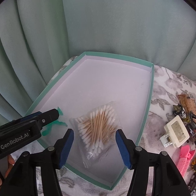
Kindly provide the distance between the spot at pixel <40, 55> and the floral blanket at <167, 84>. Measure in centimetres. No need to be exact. Looks like 36 centimetres.
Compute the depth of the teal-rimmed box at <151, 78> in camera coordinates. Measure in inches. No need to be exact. The camera is 7 inches from the teal-rimmed box at <151, 78>.
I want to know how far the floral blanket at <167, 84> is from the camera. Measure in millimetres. Estimated at 200 millimetres.
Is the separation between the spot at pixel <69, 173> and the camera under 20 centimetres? Yes.
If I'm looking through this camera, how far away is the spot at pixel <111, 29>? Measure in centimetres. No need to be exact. About 21 centimetres.
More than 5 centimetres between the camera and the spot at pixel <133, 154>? Yes.
